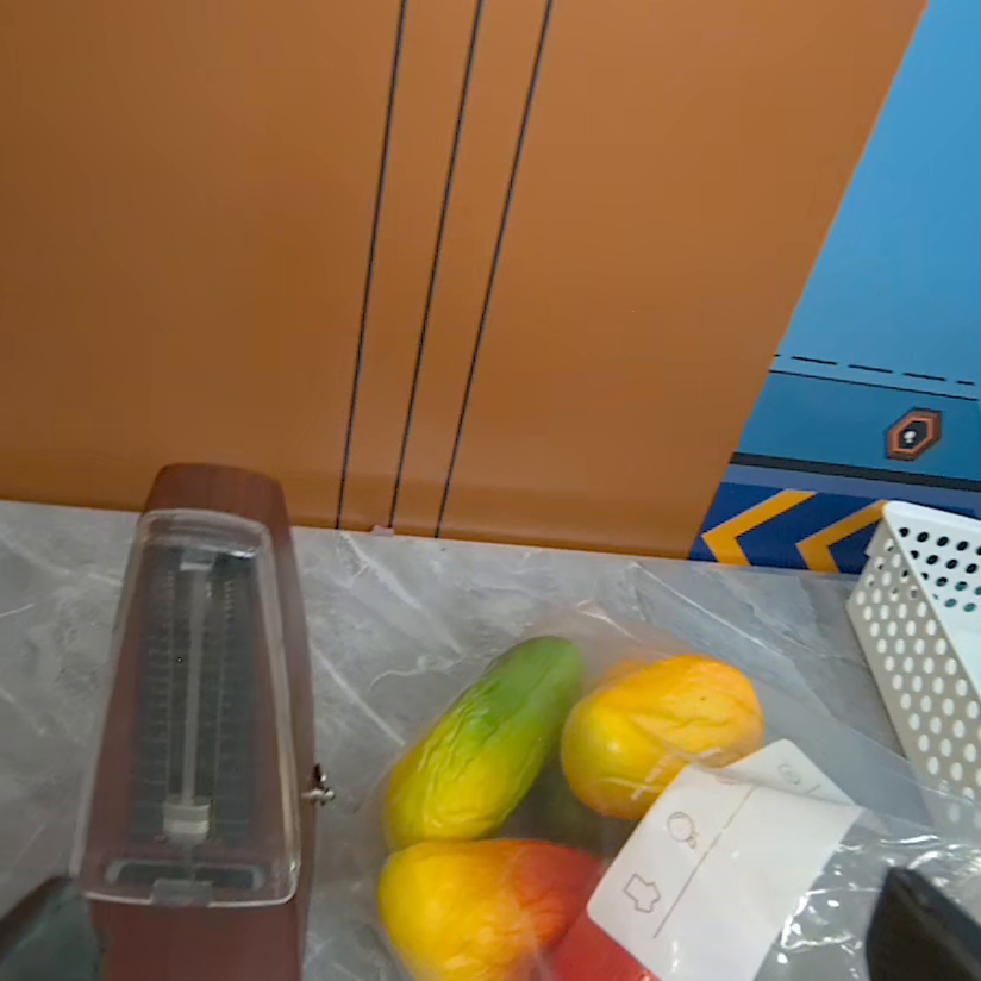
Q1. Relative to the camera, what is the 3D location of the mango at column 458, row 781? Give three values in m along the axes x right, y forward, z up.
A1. (-0.013, 0.344, -0.128)

